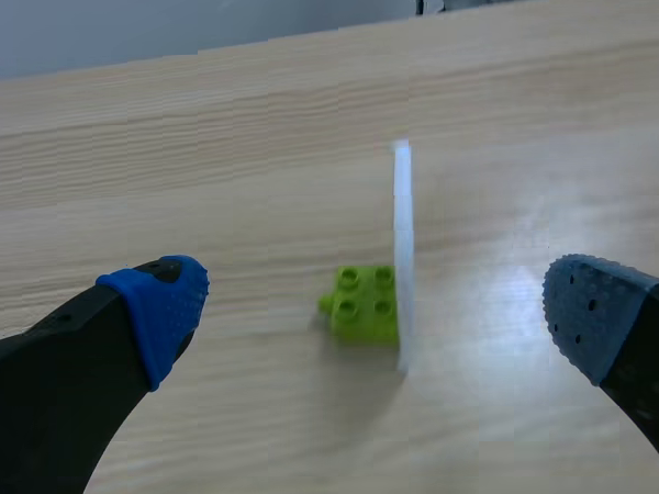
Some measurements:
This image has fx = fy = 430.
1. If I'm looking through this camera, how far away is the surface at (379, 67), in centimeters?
~32 cm
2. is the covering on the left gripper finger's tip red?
no, it's blue
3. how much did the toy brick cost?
i can't tell its price from the photo.
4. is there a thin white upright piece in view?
yes, there is
